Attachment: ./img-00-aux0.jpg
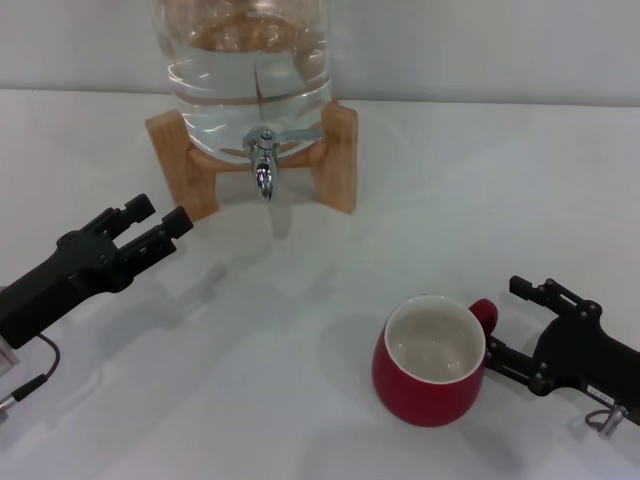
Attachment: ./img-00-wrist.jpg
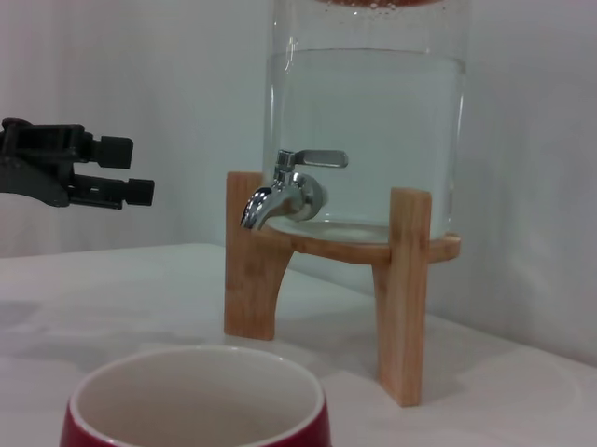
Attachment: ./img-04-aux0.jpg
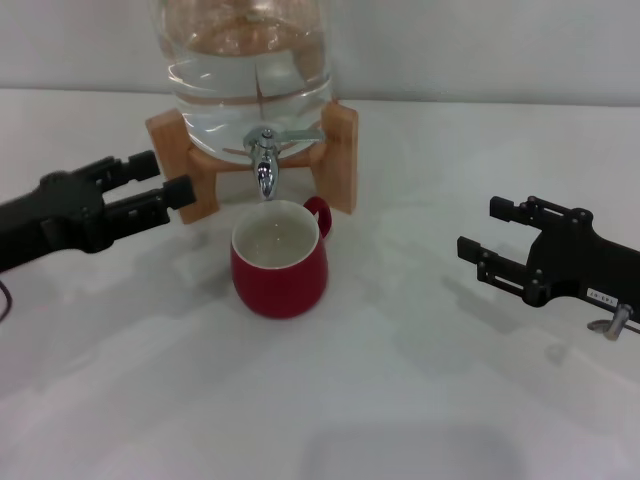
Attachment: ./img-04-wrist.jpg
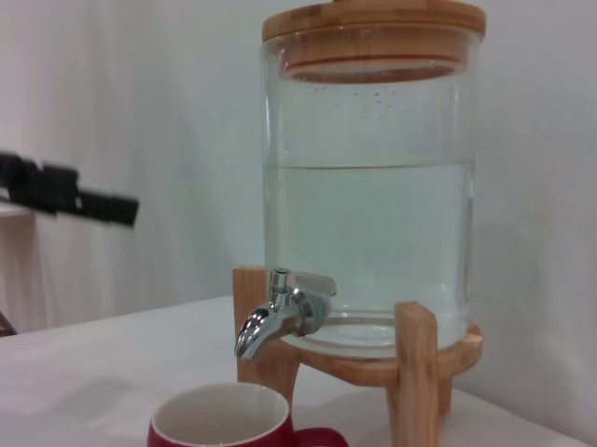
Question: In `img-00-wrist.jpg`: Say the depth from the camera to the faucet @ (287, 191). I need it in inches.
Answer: 15.9

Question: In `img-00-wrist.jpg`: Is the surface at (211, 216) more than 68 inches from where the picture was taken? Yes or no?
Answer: No.

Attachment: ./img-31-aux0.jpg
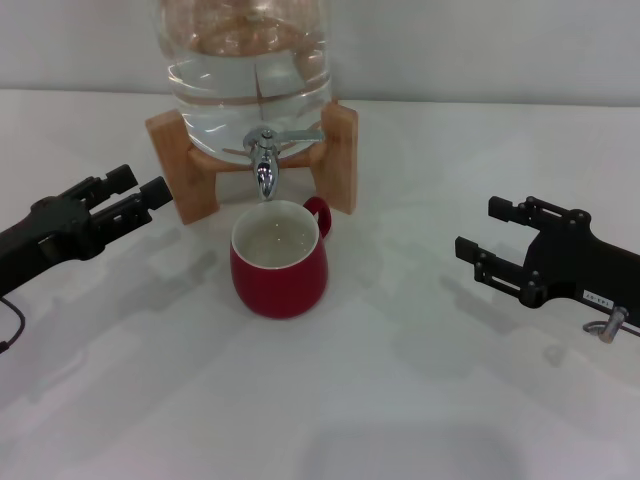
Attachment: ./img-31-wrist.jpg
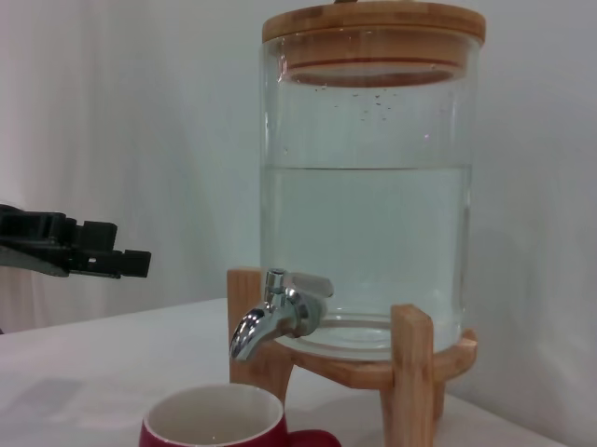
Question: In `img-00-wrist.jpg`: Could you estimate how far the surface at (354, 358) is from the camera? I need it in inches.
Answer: 19.4

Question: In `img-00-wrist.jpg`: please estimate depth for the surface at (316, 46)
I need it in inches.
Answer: 15.7

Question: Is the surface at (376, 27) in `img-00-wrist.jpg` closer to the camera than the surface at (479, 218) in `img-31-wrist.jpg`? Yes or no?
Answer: Yes.

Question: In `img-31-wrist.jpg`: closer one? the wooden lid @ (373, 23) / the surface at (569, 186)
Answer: wooden lid @ (373, 23)

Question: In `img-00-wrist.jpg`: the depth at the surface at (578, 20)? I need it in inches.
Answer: 19.1

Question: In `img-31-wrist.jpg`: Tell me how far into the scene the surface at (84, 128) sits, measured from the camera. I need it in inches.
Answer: 54.5

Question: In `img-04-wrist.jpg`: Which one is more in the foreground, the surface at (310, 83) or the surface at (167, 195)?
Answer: surface at (310, 83)

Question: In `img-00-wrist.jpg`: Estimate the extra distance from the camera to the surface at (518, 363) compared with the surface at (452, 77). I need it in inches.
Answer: 3.6

